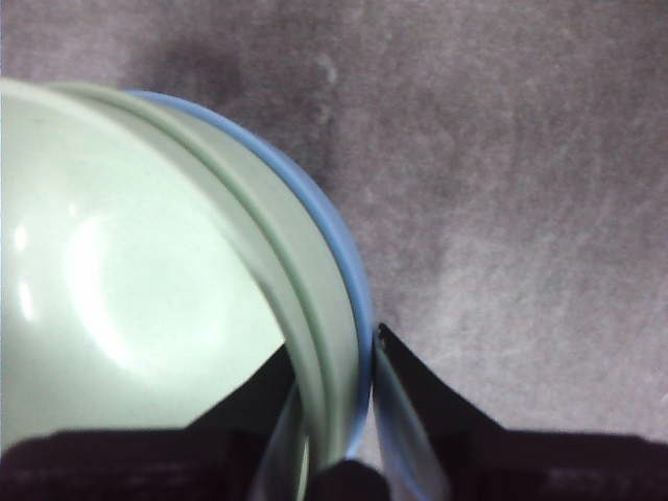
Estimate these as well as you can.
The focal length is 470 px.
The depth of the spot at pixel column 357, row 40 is 0.158 m.
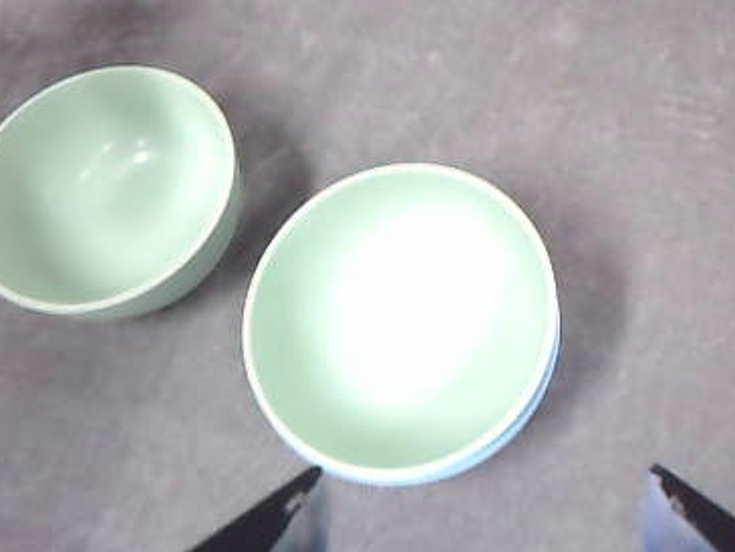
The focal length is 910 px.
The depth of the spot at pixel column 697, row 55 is 0.469 m.
